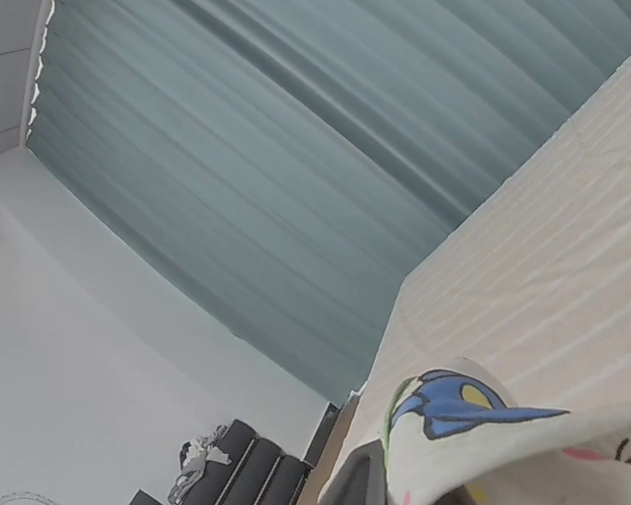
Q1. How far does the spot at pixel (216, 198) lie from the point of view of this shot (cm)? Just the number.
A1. 216.9

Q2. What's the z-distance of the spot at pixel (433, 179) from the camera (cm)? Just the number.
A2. 164.0

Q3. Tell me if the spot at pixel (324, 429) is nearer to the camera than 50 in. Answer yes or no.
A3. no

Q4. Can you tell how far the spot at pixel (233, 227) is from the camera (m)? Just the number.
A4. 2.226

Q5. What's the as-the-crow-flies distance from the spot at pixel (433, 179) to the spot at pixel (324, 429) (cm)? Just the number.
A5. 175.3

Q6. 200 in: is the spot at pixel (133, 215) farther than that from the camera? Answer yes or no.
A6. no

